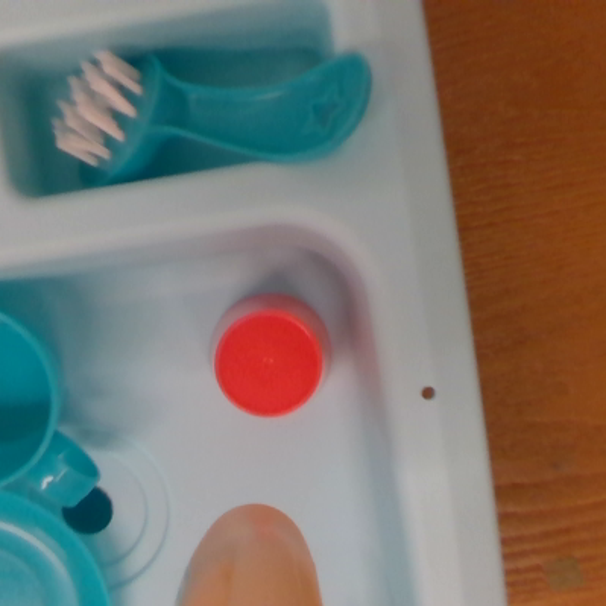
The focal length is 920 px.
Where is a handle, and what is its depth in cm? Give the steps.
Position in the image: (295, 120)
Opposite edges: (174, 124), (367, 102)
Size in pixels = sqrt((367 - 174)^2 + (124 - 102)^2) = 194 px
Physical size: about 5.5 cm
Depth = focal length * physical size / size in pixels = 920 * 5.5 / 194 = 26.1 cm
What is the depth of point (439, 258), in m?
0.251
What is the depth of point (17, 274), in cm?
27.8
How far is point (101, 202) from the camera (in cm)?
25.1
